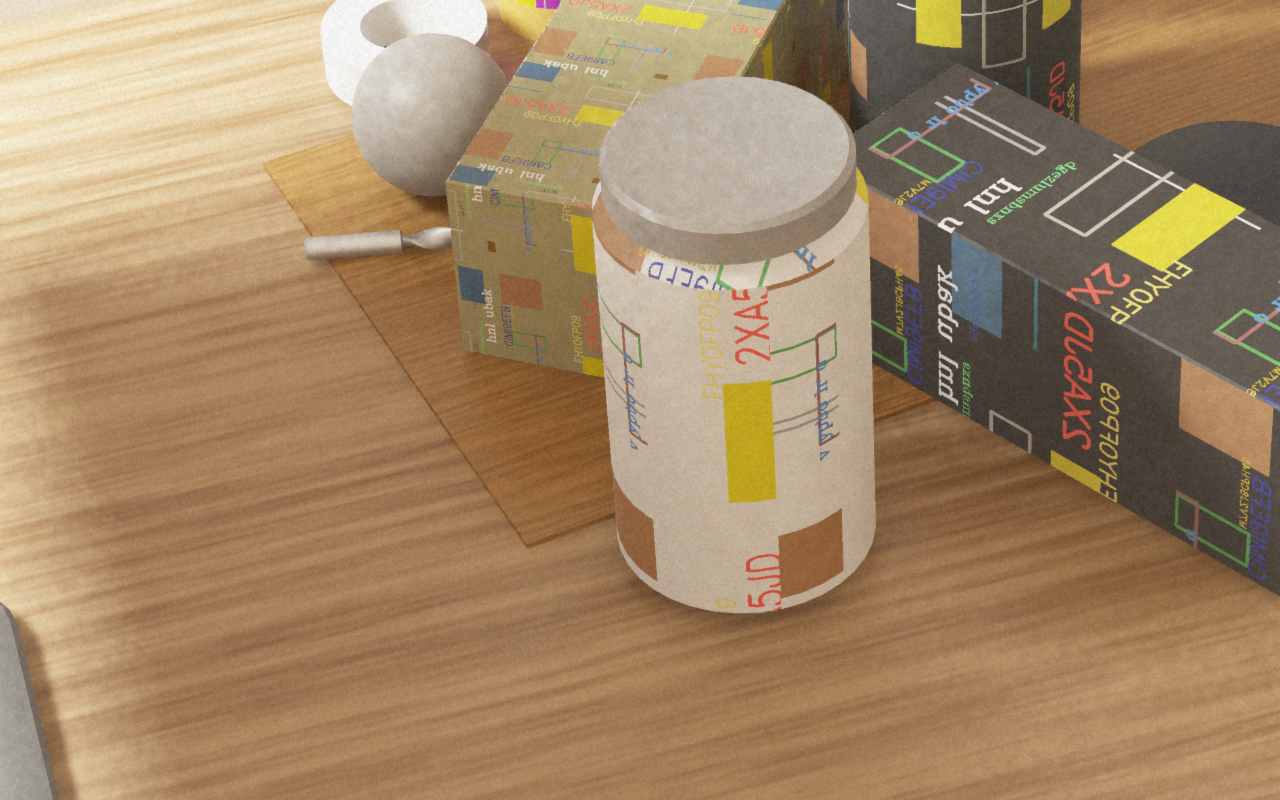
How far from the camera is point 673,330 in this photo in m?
1.176

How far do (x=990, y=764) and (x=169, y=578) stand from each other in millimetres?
270

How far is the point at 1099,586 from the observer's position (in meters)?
1.256

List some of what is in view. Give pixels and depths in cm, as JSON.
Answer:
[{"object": "ball", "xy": [423, 108], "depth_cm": 138.3}, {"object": "jar", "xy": [737, 343], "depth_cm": 117.4}]

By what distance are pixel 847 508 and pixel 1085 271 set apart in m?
0.105

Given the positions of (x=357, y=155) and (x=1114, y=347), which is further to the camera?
(x=357, y=155)

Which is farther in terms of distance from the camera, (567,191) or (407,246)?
(407,246)

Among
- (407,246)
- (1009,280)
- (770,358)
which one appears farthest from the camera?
(407,246)

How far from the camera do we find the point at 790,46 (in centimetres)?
139.2

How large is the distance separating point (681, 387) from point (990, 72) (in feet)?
0.725

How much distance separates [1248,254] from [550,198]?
8.75 inches

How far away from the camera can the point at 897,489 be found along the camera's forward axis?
1296mm

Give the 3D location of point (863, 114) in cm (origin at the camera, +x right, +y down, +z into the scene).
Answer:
(7.7, -9.8, 139.1)

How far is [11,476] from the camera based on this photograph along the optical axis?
1324 mm

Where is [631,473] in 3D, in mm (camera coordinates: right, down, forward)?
(-3, 22, 1231)

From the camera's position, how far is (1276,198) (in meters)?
1.339

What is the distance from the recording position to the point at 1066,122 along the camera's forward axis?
1.311 meters

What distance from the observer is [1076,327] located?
1.250 metres
